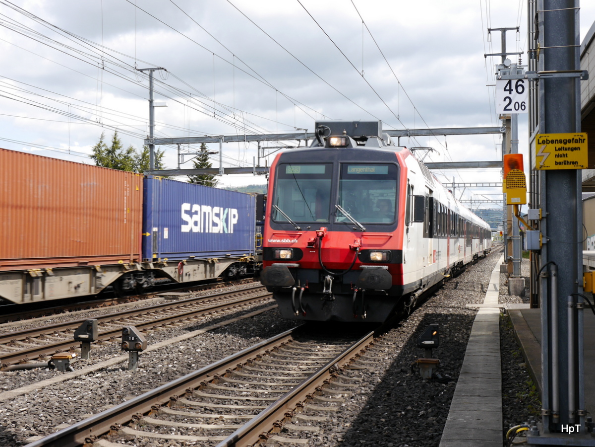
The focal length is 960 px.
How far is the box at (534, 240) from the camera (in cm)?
760.0
